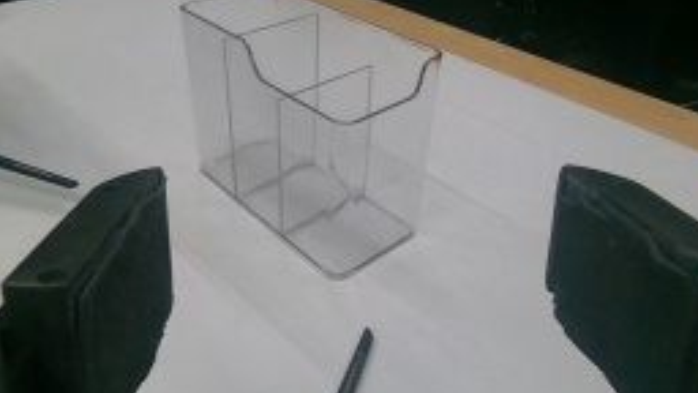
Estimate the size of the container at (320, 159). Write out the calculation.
Physical span ≈ 12.2 cm
Edge pixels: (281, 235), (317, 3)
Span in the image = √((317 − 281)² + (235 − 3)²) = 235 px
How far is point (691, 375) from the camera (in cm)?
6.8
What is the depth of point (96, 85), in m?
0.453
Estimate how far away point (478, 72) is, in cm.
48.4
